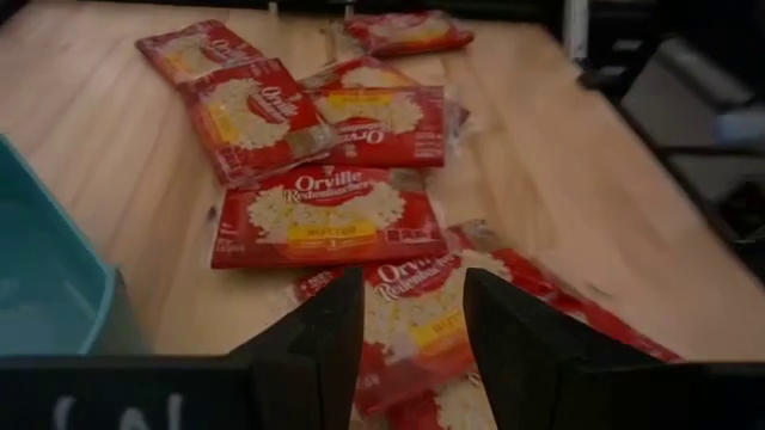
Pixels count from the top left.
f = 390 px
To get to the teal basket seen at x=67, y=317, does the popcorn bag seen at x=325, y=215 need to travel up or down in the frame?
Down.

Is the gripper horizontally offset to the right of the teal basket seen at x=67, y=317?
Yep.

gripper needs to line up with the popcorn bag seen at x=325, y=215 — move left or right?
Left.

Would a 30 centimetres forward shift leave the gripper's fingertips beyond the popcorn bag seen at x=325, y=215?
Yep.

